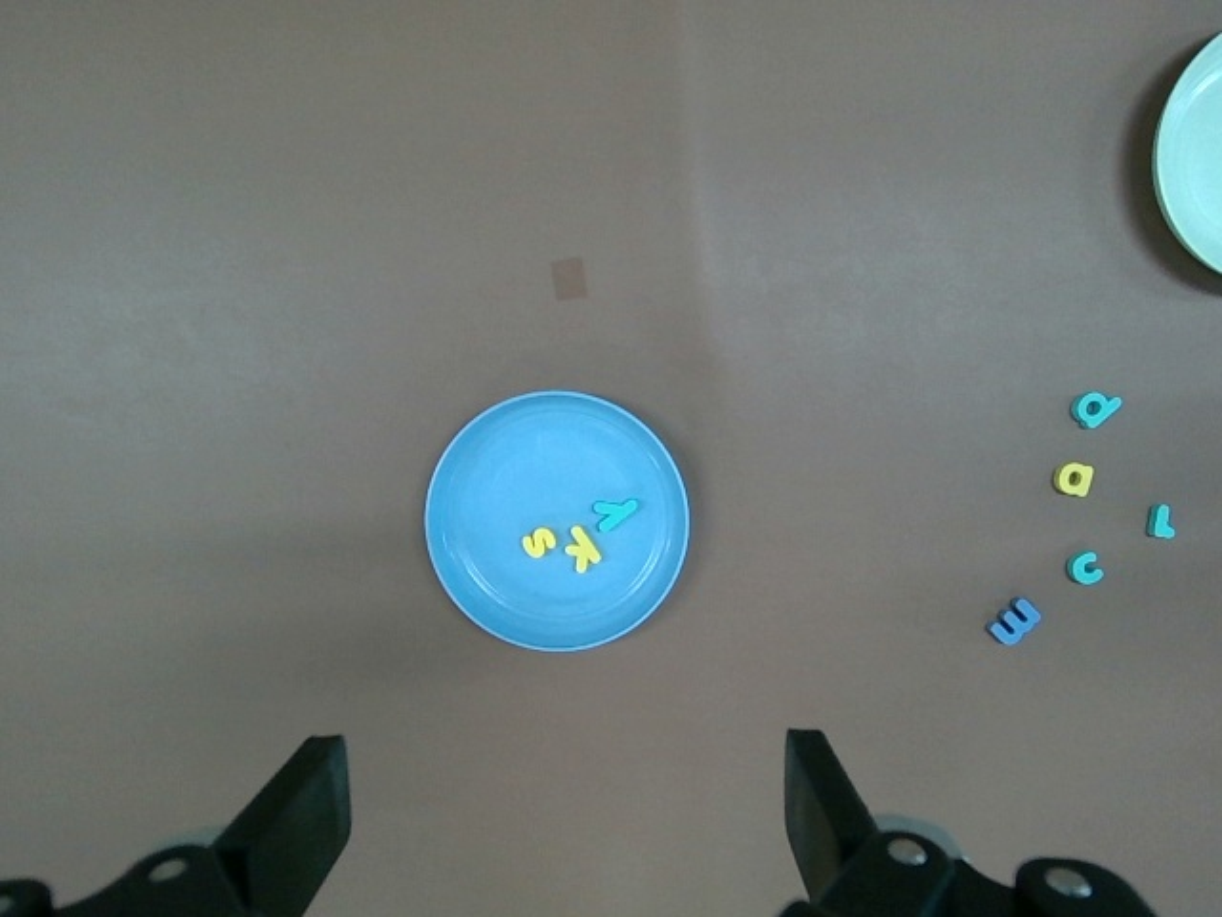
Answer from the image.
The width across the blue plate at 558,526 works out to 198 mm.
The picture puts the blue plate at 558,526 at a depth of 573 mm.
